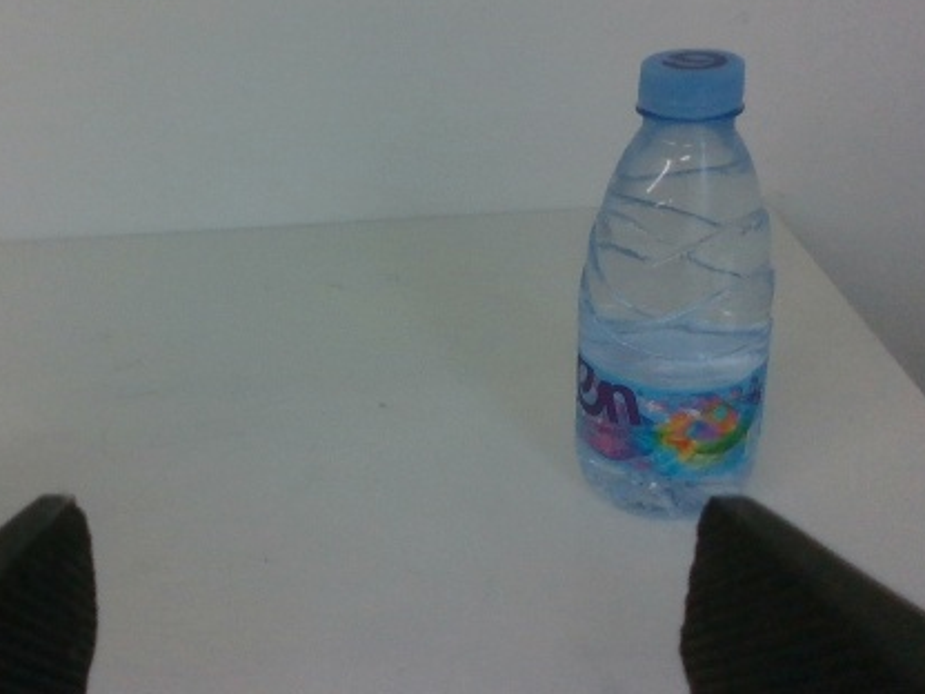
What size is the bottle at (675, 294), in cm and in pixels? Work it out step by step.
True span ≈ 16.7 cm
Endpoints: (669, 515), (682, 50)
Span in the image = sqrt((682 - 669)^2 + (515 - 50)^2) = 465 px
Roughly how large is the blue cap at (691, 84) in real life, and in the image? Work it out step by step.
True span ≈ 3.2 cm
Endpoints: (639, 84), (743, 84)
Span in the image = 743 - 639 = 104 px
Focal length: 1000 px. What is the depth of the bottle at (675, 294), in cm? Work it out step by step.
Distance from the camera = focal length * true span / span in the image = 1000 * 16.7 / 465 = 35.9 cm
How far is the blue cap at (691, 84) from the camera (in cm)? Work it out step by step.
Distance from the camera = focal length * true span / span in the image = 1000 * 3.2 / 104 = 30.8 cm
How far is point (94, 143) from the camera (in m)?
0.64
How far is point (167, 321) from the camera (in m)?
0.56
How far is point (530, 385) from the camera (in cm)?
47.2
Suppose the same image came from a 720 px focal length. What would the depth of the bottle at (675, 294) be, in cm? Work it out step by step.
Distance from the camera = focal length * true span / span in the image = 720 * 16.7 / 465 = 25.9 cm
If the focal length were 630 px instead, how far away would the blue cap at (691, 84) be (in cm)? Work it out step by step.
Distance from the camera = focal length * true span / span in the image = 630 * 3.2 / 104 = 19.4 cm
